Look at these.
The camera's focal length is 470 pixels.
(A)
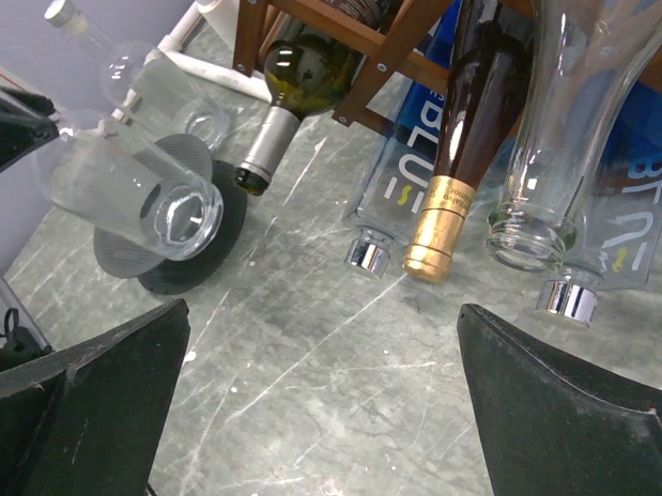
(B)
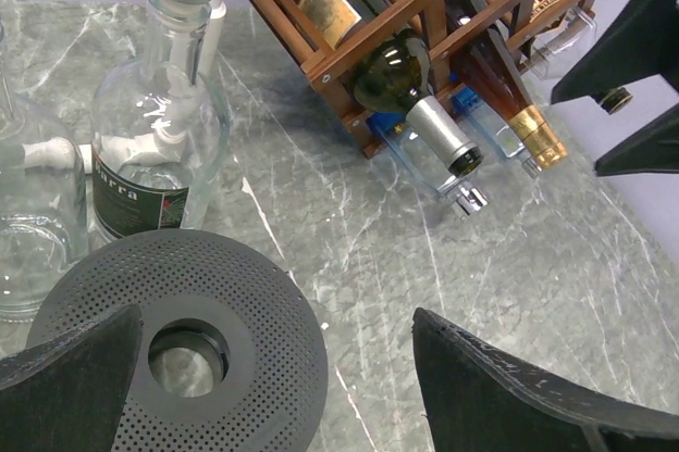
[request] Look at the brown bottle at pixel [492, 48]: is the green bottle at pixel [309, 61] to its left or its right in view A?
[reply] left
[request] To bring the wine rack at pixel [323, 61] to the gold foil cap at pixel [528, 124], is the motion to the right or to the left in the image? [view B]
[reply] right
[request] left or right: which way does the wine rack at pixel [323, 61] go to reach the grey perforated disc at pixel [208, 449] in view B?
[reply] left
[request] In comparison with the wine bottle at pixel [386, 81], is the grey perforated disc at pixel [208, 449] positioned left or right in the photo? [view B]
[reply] left
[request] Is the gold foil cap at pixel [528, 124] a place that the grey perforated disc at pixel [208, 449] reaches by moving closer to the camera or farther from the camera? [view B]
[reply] farther
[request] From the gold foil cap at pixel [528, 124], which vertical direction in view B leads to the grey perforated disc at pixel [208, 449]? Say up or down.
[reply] down
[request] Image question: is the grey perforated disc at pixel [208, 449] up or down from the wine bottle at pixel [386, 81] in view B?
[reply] down
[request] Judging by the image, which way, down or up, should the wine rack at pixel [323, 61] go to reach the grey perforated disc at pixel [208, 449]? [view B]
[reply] down
